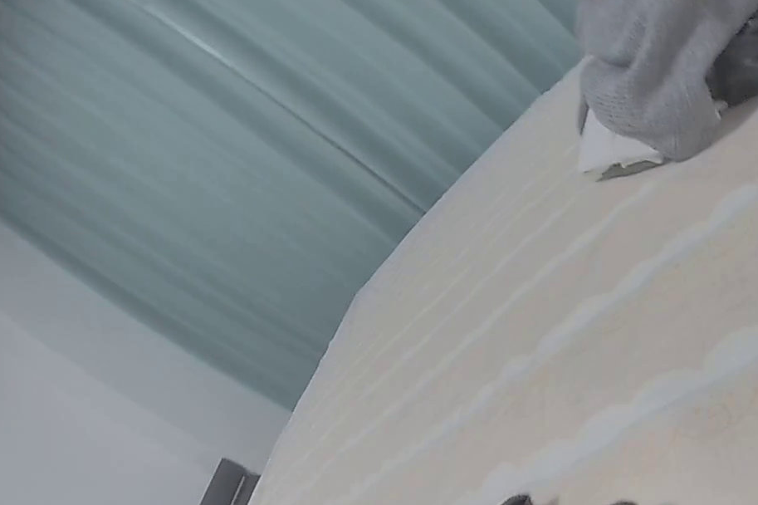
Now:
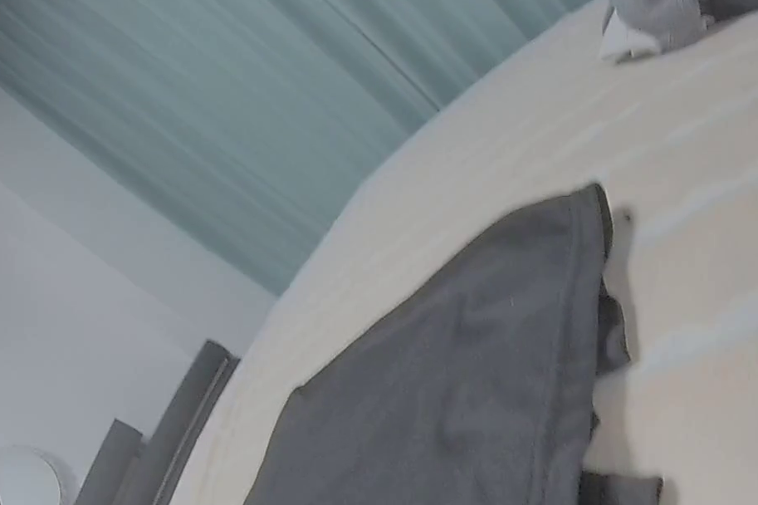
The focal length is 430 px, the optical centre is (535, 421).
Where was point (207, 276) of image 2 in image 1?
[218, 394]
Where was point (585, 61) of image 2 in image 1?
[564, 169]
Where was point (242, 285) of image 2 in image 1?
[254, 400]
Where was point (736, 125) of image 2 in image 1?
out of view
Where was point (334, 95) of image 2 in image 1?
[319, 208]
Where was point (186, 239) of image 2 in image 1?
[194, 359]
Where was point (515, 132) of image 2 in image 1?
[491, 279]
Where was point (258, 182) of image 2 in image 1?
[257, 300]
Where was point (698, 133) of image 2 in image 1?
out of view
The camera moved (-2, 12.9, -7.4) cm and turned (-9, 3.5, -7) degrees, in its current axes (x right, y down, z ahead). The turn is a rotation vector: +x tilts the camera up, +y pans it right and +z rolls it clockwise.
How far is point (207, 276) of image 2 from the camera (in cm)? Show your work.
Match in image 1: (218, 394)
Lens distortion: too large to triangulate
Estimated depth ≈ 202.0 cm
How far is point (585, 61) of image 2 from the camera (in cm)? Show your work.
Match in image 1: (564, 169)
Lens distortion: too large to triangulate
Estimated depth ≈ 42.7 cm
